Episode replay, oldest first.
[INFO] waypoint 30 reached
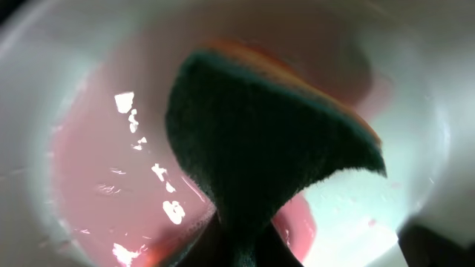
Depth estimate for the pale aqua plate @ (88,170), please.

10 cm.

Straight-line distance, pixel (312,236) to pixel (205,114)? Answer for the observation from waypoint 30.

They're about 8 cm apart.

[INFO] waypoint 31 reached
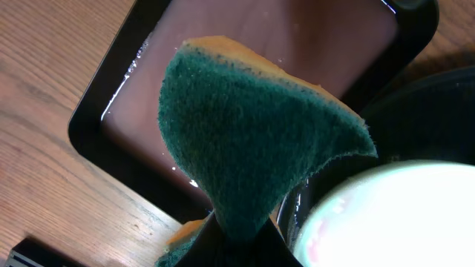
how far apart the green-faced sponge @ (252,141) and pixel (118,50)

I get 18 cm.

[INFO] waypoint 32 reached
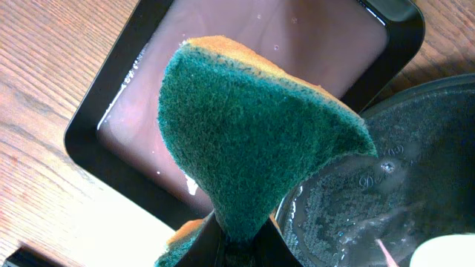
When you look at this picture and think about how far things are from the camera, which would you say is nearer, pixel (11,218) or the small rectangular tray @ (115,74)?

Should be the small rectangular tray @ (115,74).

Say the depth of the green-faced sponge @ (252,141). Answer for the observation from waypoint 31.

Approximately 7 cm.

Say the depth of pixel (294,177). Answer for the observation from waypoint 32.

Close to 7 cm.

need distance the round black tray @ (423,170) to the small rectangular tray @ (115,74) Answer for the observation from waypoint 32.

I'd say 31 cm.

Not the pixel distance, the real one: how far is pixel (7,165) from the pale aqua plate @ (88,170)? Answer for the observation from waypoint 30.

About 3 cm.

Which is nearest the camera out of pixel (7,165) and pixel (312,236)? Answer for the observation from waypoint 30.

That would be pixel (7,165).

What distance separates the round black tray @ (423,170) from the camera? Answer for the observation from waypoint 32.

Approximately 24 cm.

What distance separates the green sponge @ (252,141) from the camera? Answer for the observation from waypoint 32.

Depth: 7 cm.

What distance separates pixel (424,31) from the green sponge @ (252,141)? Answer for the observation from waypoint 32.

About 18 cm apart.

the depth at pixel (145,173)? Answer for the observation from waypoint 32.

It's 26 cm away.

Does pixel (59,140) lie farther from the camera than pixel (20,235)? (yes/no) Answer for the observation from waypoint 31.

no

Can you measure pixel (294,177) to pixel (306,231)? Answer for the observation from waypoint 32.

They're about 23 cm apart.

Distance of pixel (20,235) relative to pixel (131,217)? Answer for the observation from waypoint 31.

I'd say 16 cm.

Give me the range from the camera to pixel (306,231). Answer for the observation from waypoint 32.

It's roughly 27 cm from the lens.

